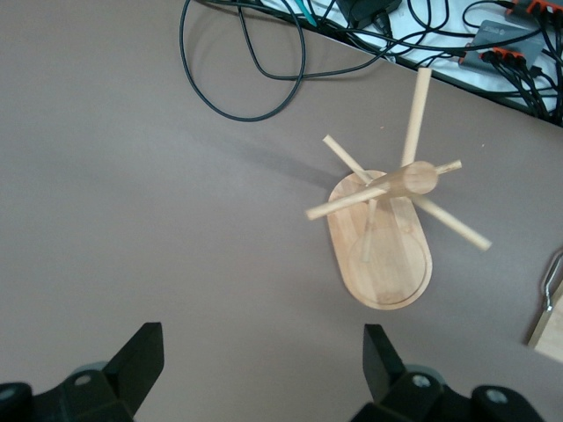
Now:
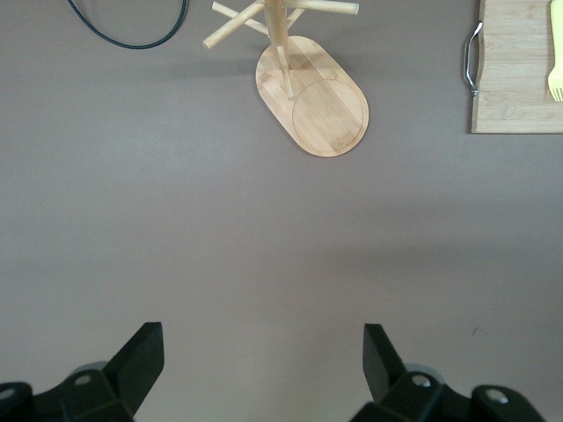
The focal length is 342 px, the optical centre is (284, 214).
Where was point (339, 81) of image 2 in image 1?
[412, 236]
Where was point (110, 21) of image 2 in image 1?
[211, 80]
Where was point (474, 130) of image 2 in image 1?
[532, 345]
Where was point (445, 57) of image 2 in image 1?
[530, 258]
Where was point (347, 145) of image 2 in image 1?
[393, 303]
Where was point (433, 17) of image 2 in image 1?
[533, 214]
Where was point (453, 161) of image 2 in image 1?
[496, 366]
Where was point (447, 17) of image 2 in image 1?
[547, 220]
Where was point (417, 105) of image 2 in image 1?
[481, 293]
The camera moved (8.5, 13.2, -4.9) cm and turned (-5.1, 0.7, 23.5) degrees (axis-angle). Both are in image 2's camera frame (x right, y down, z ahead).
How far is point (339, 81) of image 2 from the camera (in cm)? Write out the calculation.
In image 1: (412, 236)
Lens distortion: small
Without the rotation = (412, 236) rotated by (5.1, -0.7, -23.5) degrees = (400, 154)
Parallax in y = 154 - 81 = 73 px
Pixels from centre = 154 - 214 = -60 px
Depth = (focal length * move down - pixels from centre * move ahead) / parallax = (342 * 13.2 - (-60) * (-4.9)) / 73 = (4514.4 - 294) / 73 = 4220.4 / 73 = 57.8 cm
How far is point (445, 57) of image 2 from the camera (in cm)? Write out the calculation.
In image 1: (530, 258)
Lens distortion: small
Without the rotation = (530, 258) rotated by (5.1, -0.7, -23.5) degrees = (516, 128)
Parallax in x = 516 - 445 = 71 px
Pixels from centre = 516 - 284 = 232 px
Depth = (focal length * move right - pixels from centre * move ahead) / parallax = (342 * 8.5 - 232 * (-4.9)) / 71 = (2907 - (-1136.8)) / 71 = 4043.8 / 71 = 57.0 cm
